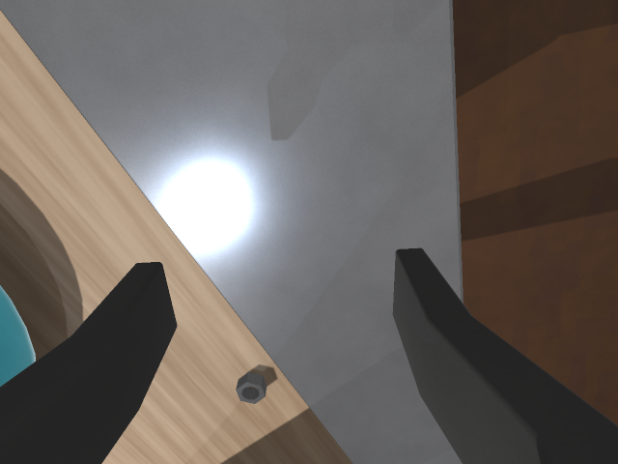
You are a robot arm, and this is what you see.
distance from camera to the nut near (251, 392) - 10 in
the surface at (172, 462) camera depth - 11 in
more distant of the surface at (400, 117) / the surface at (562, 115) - the surface at (562, 115)
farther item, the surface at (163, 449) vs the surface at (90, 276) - the surface at (163, 449)
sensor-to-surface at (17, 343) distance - 8 in
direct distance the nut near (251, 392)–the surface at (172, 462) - 4 in
